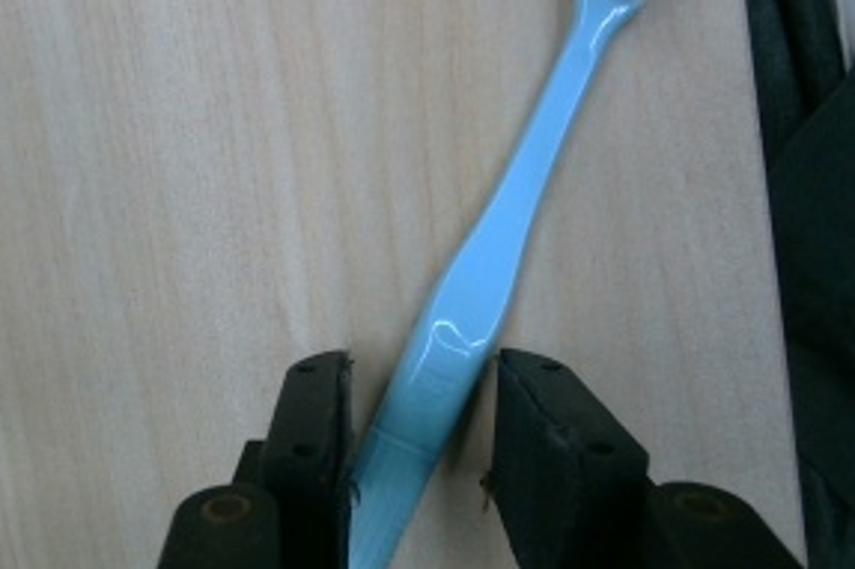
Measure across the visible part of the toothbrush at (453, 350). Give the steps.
Physical span ≈ 1.3 cm
Opposite edges: (415, 332), (485, 365)
Span in pixels = √((485 − 415)² + (365 − 332)²) = 77 px
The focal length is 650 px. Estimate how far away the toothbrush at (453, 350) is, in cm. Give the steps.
Depth = focal length × physical span / span in pixels = 650 × 1.3 / 77 = 11.0 cm
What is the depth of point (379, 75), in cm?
10.8
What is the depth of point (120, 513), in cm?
12.0
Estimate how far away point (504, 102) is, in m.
0.106
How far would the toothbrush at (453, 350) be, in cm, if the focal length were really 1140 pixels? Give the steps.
Depth = focal length × physical span / span in pixels = 1140 × 1.3 / 77 = 19.2 cm
